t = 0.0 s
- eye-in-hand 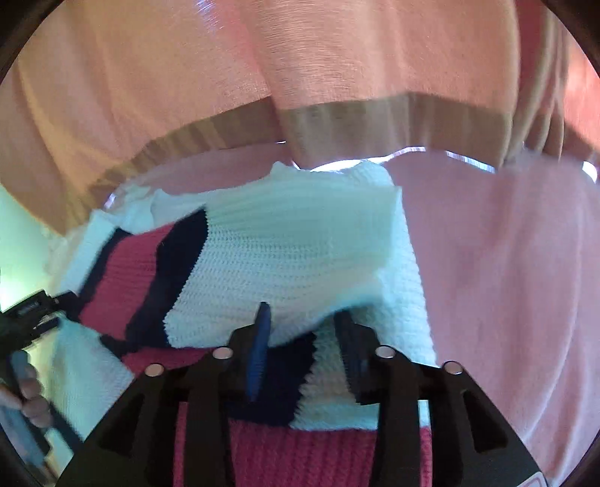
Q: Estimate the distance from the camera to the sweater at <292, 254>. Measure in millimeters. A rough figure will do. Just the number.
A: 138
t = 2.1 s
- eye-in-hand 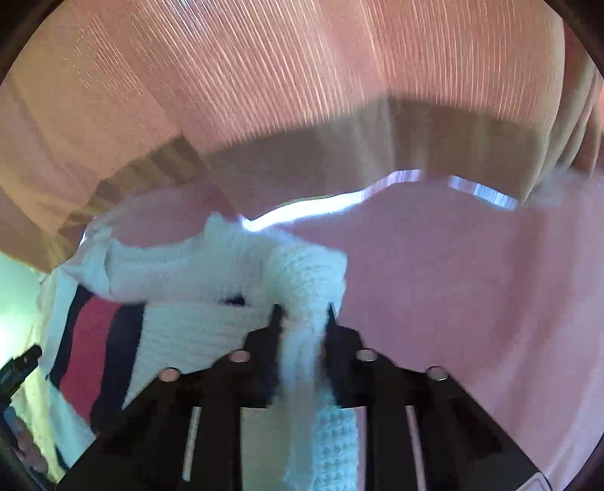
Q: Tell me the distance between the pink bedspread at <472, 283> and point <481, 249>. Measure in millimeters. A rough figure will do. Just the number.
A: 28
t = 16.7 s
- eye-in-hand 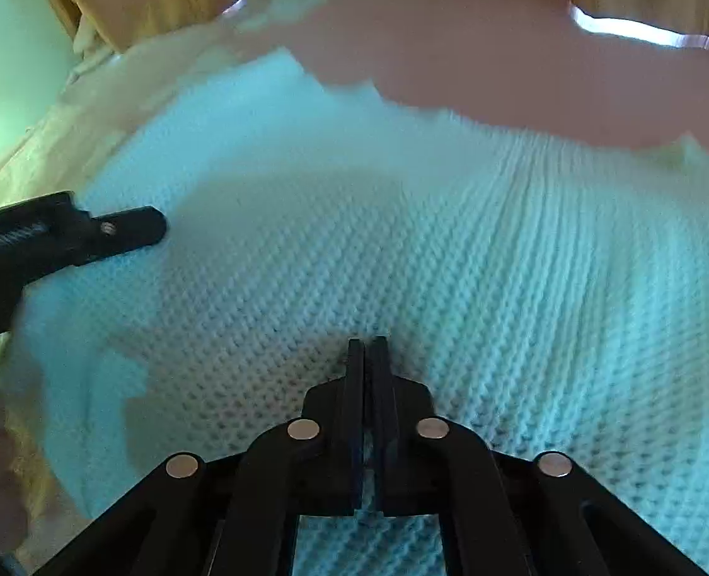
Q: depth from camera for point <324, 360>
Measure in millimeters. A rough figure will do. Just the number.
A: 121
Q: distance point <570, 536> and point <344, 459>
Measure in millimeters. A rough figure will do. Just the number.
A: 47
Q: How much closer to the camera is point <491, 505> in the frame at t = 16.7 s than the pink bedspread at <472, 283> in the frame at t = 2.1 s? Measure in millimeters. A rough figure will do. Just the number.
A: 53
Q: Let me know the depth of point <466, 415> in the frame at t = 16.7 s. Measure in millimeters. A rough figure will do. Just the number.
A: 102
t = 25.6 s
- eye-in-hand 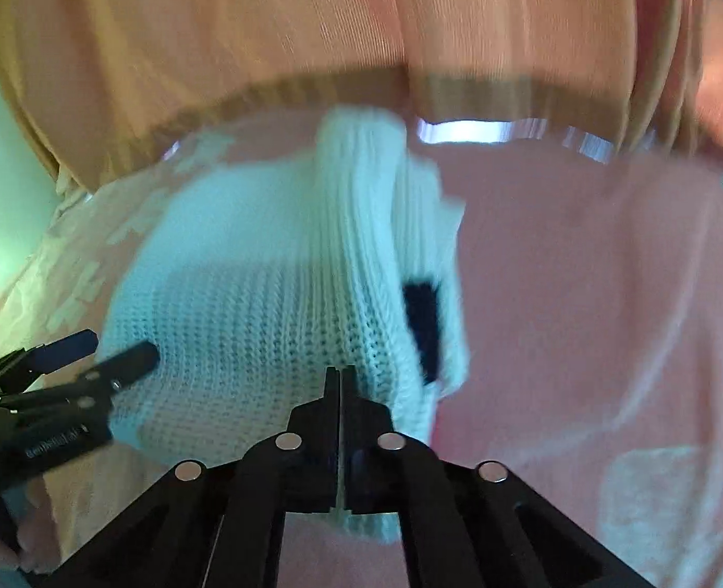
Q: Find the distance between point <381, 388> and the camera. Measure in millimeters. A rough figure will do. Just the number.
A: 122
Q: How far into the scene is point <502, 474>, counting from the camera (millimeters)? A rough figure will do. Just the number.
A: 64
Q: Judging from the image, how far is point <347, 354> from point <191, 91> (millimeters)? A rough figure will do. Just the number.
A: 460
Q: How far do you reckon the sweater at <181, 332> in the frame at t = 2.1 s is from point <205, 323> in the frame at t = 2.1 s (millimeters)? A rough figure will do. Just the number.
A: 24
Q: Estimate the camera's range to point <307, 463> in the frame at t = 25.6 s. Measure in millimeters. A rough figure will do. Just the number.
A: 72
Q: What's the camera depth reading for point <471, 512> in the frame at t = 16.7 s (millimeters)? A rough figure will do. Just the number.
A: 55
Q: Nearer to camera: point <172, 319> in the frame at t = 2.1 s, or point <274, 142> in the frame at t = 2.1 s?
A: point <274, 142> in the frame at t = 2.1 s
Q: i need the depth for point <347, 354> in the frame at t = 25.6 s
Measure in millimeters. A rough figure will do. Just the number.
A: 128
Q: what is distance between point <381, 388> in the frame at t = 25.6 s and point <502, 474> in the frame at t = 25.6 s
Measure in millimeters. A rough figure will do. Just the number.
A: 64
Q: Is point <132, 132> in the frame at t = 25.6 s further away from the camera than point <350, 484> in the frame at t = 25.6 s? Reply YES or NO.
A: YES.
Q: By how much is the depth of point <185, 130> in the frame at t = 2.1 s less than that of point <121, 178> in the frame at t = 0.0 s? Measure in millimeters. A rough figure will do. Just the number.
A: 202
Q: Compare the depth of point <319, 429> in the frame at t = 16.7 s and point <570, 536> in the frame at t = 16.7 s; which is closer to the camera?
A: point <570, 536> in the frame at t = 16.7 s
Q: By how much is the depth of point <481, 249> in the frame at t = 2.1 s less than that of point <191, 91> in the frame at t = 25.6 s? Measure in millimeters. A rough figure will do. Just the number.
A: 233
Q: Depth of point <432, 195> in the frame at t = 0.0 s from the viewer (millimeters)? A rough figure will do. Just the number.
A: 185
